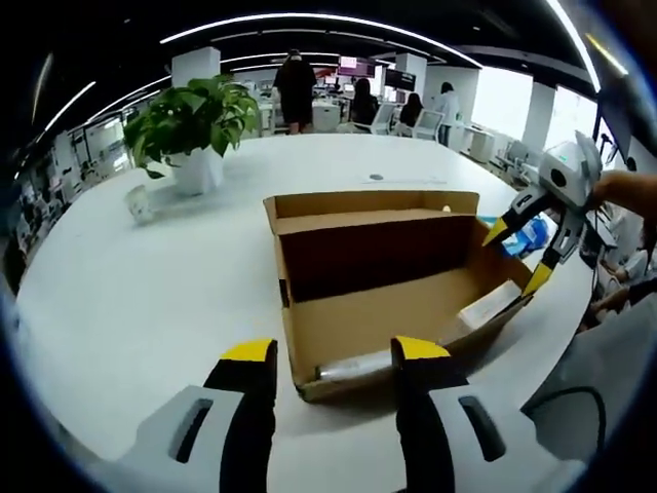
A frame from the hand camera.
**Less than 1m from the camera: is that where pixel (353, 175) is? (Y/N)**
Y

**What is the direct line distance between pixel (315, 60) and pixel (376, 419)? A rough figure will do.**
about 705cm

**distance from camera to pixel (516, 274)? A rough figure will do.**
about 21cm

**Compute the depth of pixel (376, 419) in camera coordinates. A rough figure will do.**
about 16cm

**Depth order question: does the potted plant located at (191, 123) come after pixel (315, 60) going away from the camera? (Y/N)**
N

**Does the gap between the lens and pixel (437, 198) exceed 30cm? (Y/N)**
Y

